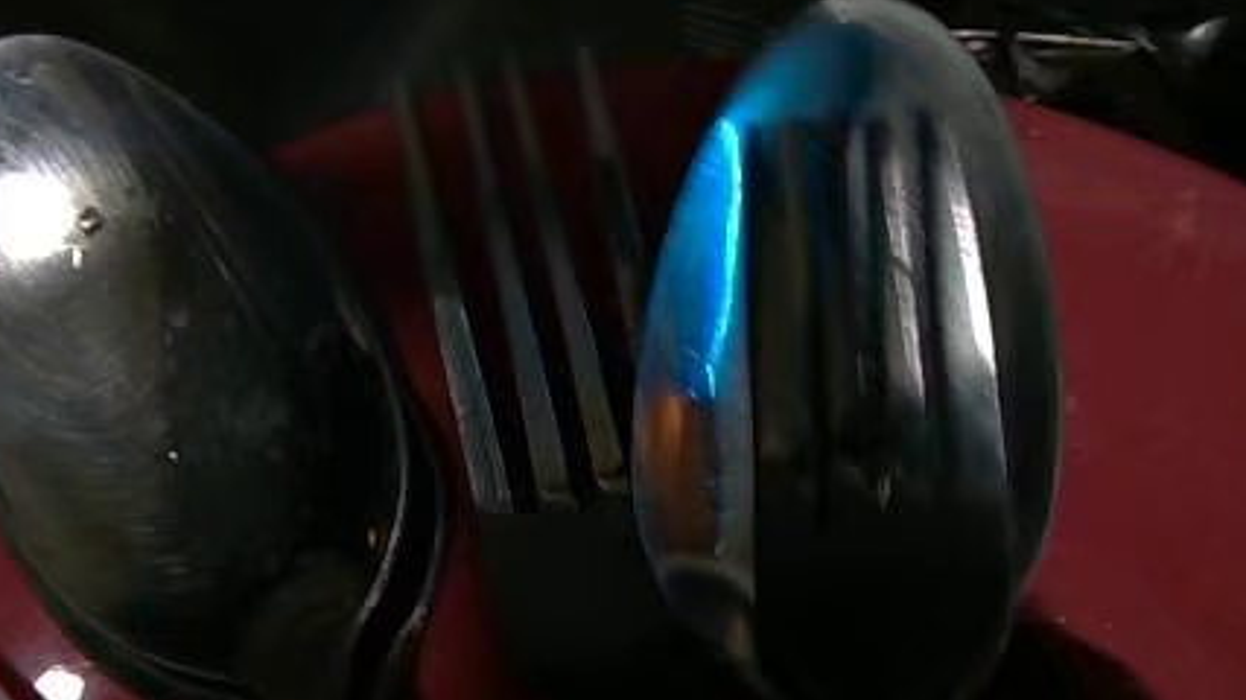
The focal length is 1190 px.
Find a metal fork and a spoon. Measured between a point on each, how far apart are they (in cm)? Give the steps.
Metal fork: at (544, 471), depth ~ 10.3 cm
Spoon: at (167, 383), depth ~ 10.0 cm
Gap in the image plane ~ 3.3 cm
Depth gap = 10.3 - 10.0 = 0.3 cm
Straight-line distance = sqrt(gap in the image plane**2 + depth gap**2) = sqrt(3.3**2 + 0.3**2) = 3.3 cm
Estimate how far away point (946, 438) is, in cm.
8.8
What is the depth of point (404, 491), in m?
0.10
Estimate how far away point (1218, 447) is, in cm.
11.1
